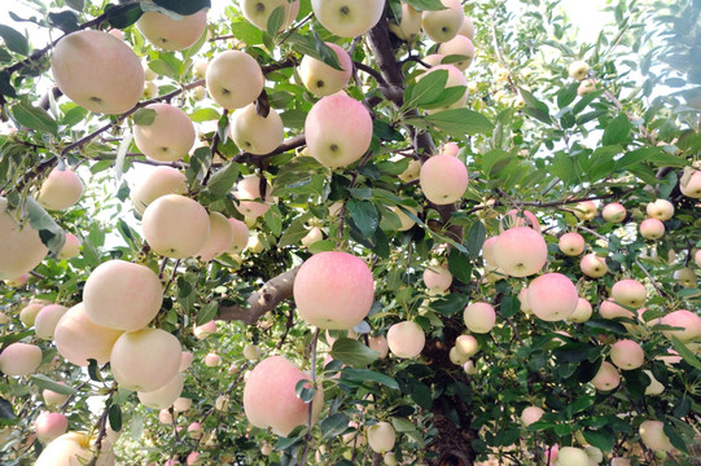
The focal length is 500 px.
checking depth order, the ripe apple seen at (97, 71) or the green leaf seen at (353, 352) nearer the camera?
the ripe apple

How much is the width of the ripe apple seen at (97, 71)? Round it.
9 centimetres

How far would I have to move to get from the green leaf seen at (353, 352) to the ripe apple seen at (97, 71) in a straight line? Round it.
37 centimetres

